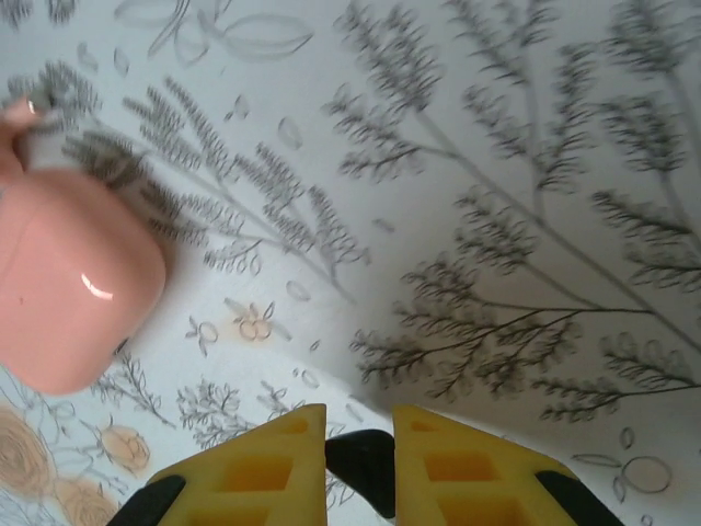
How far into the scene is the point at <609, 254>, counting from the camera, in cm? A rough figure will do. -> 8 centimeters.
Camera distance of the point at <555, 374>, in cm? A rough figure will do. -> 9 centimeters.
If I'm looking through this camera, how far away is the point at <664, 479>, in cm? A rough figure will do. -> 9 centimeters.
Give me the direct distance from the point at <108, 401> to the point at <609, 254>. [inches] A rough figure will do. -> 6 inches.
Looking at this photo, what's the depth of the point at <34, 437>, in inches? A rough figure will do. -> 6 inches.
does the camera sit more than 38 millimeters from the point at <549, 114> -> Yes.
